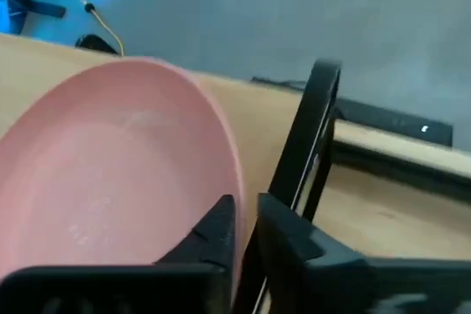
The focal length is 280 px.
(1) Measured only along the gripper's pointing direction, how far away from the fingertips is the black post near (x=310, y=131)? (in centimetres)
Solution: The black post near (x=310, y=131) is 1.9cm ahead.
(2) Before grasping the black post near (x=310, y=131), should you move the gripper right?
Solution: Yes.
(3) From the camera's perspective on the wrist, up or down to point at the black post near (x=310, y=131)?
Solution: Looks like up.
